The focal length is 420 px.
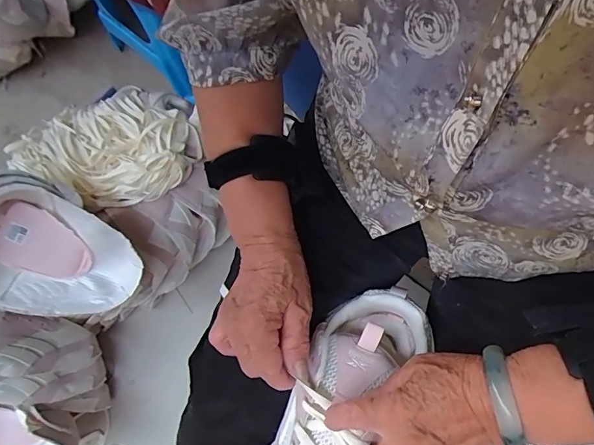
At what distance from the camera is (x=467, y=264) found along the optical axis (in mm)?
335

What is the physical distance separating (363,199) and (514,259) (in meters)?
0.12

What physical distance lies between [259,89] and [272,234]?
0.11 m

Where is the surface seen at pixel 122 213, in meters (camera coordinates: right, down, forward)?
(-0.270, -0.013, 0.672)

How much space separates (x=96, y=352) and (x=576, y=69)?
0.72 meters

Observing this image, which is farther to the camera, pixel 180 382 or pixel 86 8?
pixel 86 8

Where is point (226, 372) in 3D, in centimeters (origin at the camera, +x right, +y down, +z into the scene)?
(-6.1, 13.2, 37.0)

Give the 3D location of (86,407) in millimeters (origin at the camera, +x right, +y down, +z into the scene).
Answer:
(-326, 289, 670)

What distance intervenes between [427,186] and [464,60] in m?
0.07

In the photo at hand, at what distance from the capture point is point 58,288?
1.984 ft

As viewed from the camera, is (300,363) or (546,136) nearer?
(546,136)

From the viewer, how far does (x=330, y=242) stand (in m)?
0.40

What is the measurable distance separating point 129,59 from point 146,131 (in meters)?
0.41

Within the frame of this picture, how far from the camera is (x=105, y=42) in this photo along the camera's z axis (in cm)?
97.6

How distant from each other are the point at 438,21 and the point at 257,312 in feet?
0.72

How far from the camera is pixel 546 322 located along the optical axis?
0.928 ft

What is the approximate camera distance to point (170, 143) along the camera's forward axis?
63.8 cm

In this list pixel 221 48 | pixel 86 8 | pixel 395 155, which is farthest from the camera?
pixel 86 8

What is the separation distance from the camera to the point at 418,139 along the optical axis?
0.24 metres

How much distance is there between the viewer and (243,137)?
12.70 inches

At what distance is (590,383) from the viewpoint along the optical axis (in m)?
0.22

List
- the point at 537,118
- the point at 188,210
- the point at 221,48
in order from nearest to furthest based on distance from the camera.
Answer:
the point at 537,118 → the point at 221,48 → the point at 188,210

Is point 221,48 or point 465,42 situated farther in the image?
point 221,48
